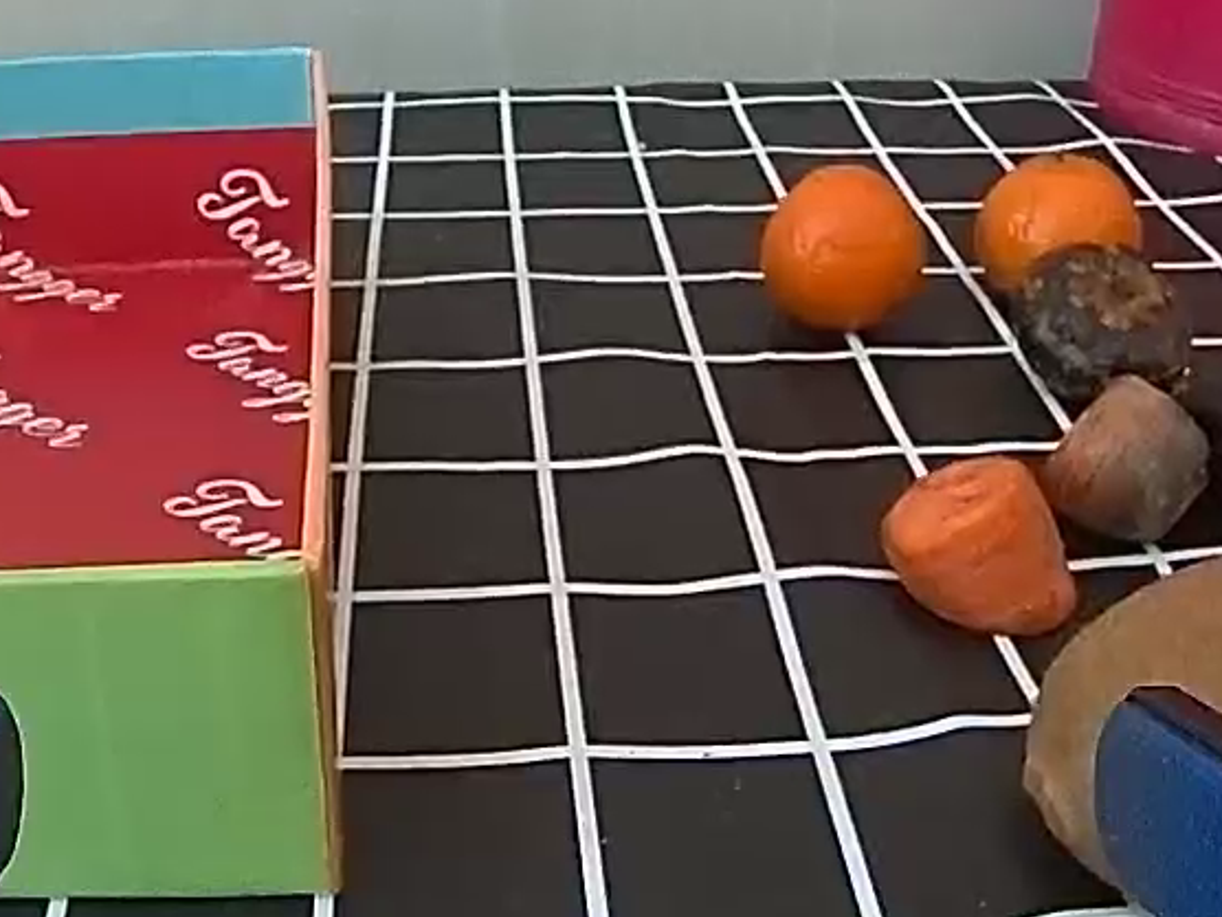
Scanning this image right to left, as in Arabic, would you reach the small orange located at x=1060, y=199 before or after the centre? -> before
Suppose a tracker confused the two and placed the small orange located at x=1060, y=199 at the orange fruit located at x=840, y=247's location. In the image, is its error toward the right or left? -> left
